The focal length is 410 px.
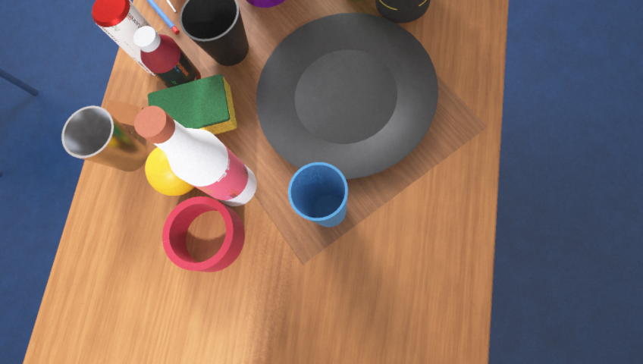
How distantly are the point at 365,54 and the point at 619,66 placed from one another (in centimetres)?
137.3

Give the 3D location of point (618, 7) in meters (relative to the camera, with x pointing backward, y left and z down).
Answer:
(-1.558, -1.122, -0.660)

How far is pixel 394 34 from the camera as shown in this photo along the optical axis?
0.60 meters

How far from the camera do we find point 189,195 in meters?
0.59

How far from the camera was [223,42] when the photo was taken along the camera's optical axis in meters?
0.57

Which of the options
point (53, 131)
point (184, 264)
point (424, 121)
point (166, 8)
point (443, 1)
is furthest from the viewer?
point (53, 131)

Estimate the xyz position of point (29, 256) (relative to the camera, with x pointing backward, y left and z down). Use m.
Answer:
(-1.617, 1.146, 0.293)

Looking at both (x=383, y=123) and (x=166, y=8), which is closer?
(x=383, y=123)

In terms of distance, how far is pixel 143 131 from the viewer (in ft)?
1.19

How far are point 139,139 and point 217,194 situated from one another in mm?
206

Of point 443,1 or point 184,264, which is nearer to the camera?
point 184,264

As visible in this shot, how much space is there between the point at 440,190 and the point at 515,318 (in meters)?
1.01

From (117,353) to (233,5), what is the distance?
1.644 ft

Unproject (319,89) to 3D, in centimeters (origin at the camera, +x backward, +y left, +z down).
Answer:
(-60.4, 0.3, -13.6)

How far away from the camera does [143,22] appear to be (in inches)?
22.07

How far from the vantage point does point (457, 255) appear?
52.3 centimetres

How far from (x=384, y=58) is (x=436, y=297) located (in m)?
0.34

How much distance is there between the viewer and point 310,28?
2.030 feet

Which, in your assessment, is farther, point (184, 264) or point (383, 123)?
point (383, 123)

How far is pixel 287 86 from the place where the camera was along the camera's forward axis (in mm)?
607

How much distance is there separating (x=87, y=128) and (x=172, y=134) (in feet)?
0.86

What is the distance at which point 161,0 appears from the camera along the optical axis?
0.69 meters

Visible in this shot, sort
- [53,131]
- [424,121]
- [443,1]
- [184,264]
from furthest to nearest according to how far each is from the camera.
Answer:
[53,131], [443,1], [424,121], [184,264]
